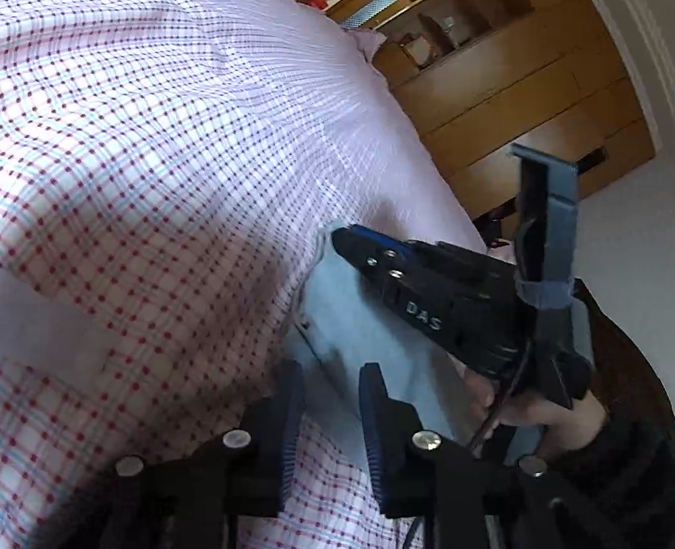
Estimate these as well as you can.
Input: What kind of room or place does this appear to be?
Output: It looks like a bedroom.
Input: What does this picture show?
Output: A hand-held black gripper is at work over a bed with checked fabric, near a light blue-grey cloth, with another gripper's jaws in the foreground.
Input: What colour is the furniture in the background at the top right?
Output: Wooden brown
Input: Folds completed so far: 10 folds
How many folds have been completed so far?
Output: So far, 10 folds have been completed.
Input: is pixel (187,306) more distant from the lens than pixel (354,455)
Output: No
